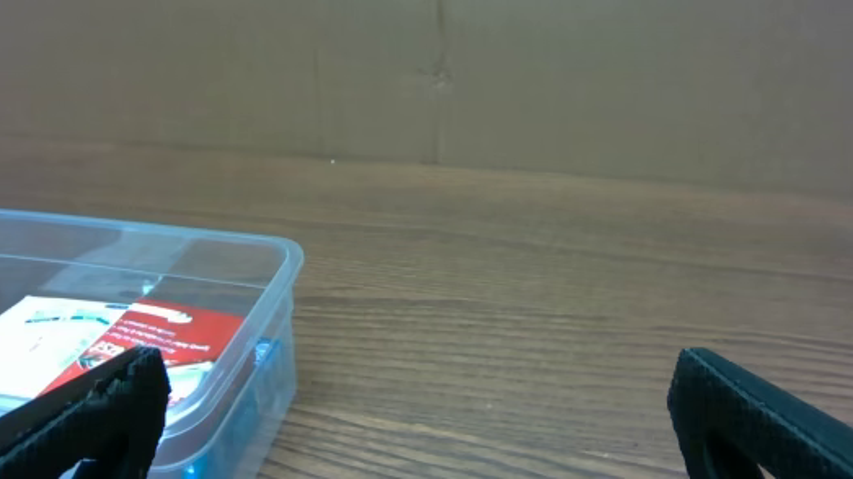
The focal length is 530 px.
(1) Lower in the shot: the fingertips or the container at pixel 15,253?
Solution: The fingertips.
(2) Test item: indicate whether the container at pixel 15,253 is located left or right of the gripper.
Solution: Left.
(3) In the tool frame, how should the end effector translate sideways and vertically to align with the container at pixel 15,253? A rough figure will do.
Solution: Left: 10 in / down: 5 in.
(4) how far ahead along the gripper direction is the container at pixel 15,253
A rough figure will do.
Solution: 9 in.
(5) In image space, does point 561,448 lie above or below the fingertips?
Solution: Below.
